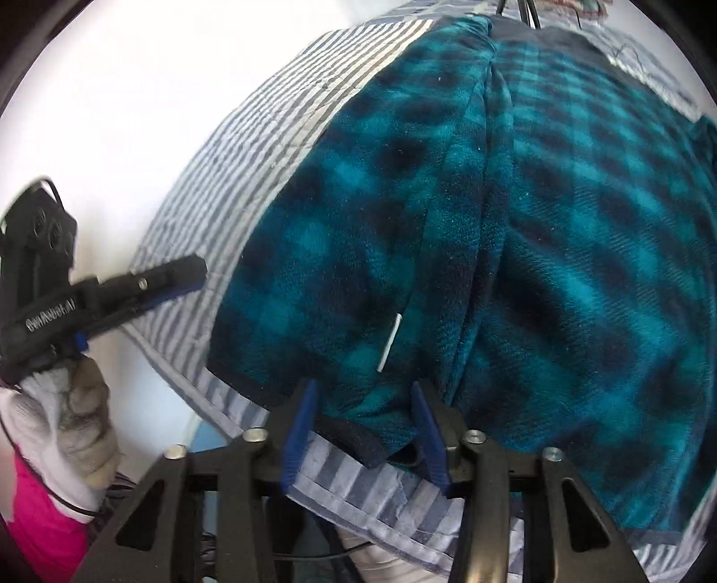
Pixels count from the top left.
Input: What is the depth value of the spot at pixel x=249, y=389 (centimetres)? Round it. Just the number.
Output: 16
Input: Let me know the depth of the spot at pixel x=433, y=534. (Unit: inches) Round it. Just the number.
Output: 5
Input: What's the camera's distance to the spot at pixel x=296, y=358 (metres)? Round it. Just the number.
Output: 0.15
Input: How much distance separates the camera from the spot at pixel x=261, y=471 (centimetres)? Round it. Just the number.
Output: 6
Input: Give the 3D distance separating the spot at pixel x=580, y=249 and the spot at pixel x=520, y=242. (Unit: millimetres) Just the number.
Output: 38
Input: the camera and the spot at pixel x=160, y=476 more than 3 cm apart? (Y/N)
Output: Y.
